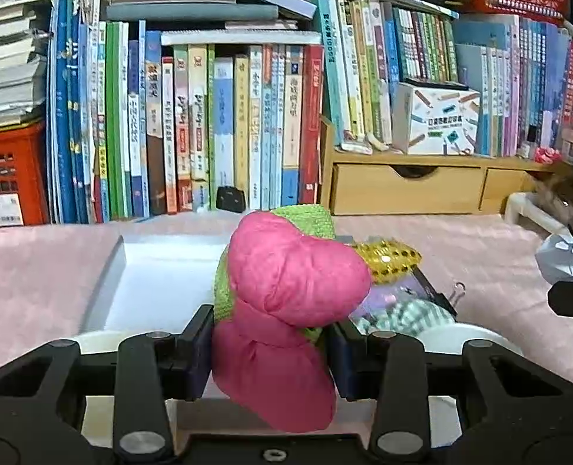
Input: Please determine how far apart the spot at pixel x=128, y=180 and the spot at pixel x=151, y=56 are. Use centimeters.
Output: Roughly 16.6 cm
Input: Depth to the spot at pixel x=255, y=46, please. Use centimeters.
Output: Roughly 52.9 cm
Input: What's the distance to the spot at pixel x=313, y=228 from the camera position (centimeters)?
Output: Roughly 14.5 cm
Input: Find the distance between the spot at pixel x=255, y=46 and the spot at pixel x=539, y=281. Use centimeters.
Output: Roughly 45.9 cm
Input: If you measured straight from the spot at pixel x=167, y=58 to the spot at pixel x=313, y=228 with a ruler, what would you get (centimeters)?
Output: Roughly 44.5 cm
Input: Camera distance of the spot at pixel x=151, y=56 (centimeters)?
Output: Roughly 49.7 cm
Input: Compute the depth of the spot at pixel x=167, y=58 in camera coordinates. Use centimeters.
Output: Roughly 50.3 cm
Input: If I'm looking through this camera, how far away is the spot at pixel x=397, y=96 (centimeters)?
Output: Roughly 60.3 cm
